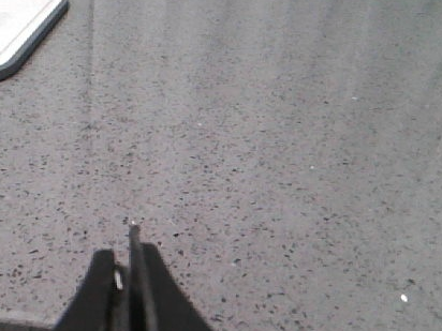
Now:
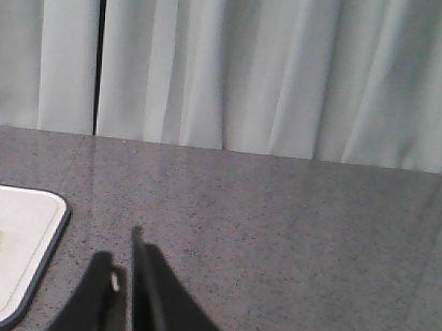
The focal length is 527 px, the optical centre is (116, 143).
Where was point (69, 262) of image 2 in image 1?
[68, 38]
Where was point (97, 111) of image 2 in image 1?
out of view
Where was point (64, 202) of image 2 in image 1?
out of view
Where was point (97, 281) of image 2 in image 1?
on the gripper
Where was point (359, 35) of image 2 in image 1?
out of view
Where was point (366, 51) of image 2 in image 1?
out of view
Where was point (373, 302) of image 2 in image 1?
[422, 74]
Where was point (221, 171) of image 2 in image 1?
out of view
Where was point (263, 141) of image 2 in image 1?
out of view
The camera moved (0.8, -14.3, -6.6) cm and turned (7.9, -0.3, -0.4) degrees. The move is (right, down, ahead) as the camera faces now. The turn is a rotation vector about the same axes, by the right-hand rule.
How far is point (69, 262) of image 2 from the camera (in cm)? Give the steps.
Match in image 1: (68, 38)
Lens distortion: small
Without the rotation = (68, 38) rotated by (-7.9, 0.3, 0.4) degrees = (72, 112)
Disparity in y = 112 - 262 = -150 px
Pixels from centre = 112 - 143 = -31 px
Depth = (focal length × move down - pixels from centre × move ahead) / disparity = (527 × (-14.3) - (-31) × (-6.6)) / (-150) = (-7536.1 - 204.6) / (-150) = -7740.7 / (-150) = 51.6 cm
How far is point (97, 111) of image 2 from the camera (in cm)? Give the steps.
Match in image 1: out of view, so can't triangulate
Depth by eye ≈ 82.8 cm
